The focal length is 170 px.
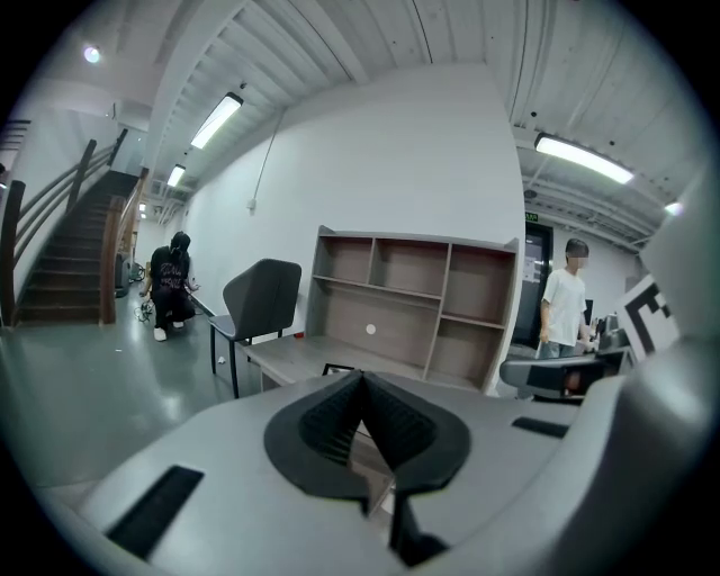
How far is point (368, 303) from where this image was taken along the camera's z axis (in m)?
0.850

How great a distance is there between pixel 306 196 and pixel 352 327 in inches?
36.32

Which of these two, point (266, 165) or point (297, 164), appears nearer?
point (297, 164)

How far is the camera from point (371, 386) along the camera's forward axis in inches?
3.68

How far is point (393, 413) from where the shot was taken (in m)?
0.074

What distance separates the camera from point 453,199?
2.229 feet

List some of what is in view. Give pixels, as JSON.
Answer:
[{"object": "staircase", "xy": [68, 249]}]

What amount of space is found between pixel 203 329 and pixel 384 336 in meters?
1.969

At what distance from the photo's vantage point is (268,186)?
1263 mm

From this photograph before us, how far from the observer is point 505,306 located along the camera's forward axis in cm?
52.1

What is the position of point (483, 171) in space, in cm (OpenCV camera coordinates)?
(59.4, -56.0, 61.0)

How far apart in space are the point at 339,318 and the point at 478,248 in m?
0.742

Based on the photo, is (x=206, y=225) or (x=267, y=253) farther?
(x=206, y=225)

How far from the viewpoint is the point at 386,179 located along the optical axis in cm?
81.8

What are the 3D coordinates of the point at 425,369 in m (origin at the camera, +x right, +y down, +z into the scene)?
(0.260, 0.319, 0.602)

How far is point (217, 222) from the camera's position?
1.734 m

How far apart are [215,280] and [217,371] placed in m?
1.257

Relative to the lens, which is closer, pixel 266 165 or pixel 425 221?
pixel 425 221
